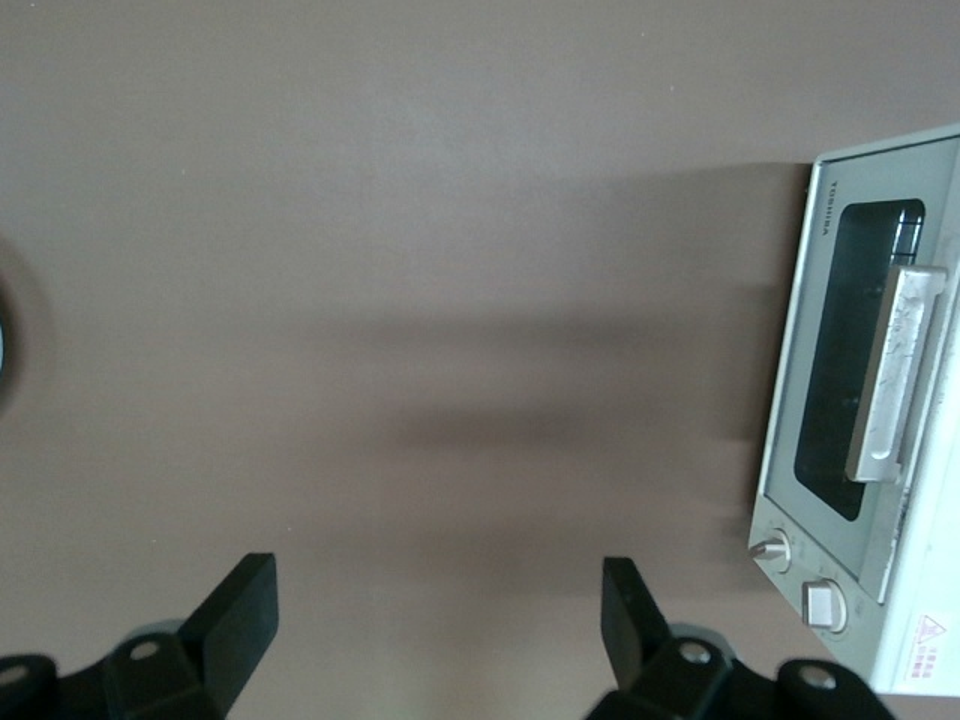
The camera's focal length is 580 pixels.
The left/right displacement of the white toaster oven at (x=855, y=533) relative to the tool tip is 26.7 centimetres to the right.
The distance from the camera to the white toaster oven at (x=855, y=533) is 40.1 centimetres.
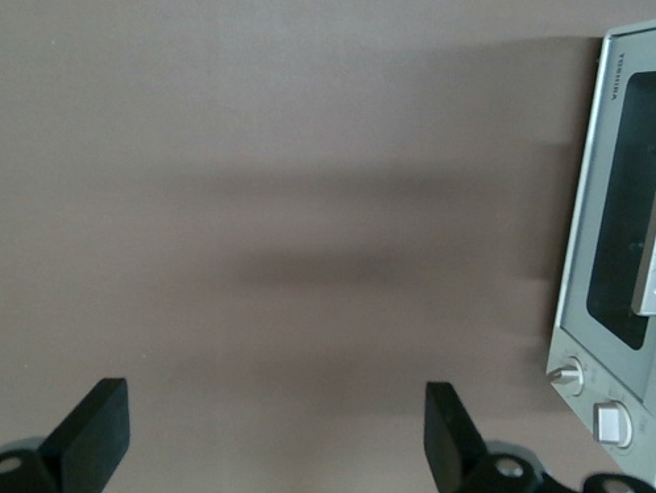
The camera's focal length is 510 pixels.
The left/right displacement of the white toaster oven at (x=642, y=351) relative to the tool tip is 26.8 centimetres to the right.
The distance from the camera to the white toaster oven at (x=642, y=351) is 40.3 centimetres.
